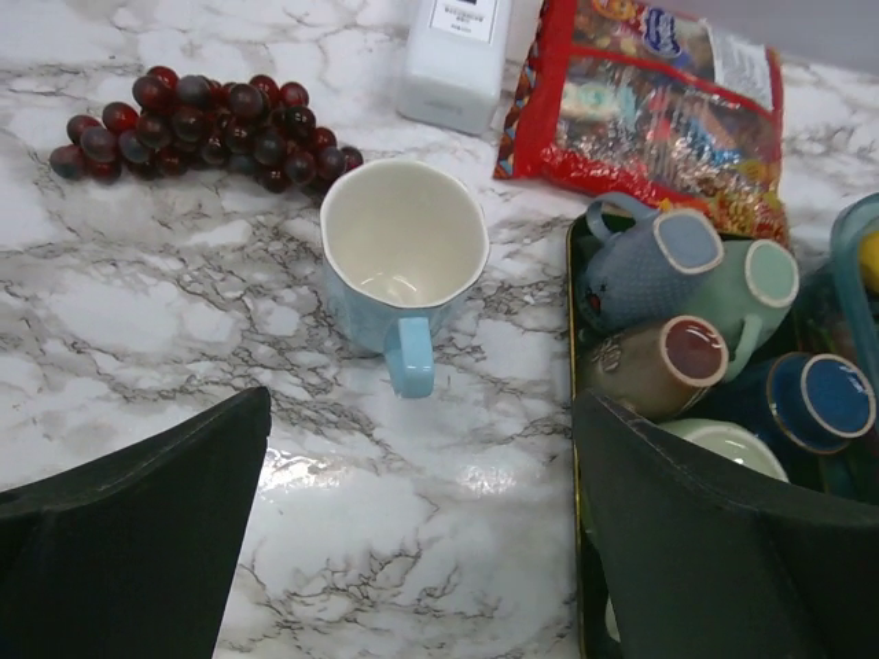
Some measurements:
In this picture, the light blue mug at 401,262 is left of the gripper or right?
The answer is left.
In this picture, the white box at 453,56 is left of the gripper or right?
The answer is right.
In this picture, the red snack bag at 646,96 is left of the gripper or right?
The answer is right.
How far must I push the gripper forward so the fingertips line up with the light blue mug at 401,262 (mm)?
147 mm forward.
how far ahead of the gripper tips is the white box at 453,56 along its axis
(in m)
The white box at 453,56 is 0.32 m ahead.
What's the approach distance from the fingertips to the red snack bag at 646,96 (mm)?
332 mm along the approach axis.
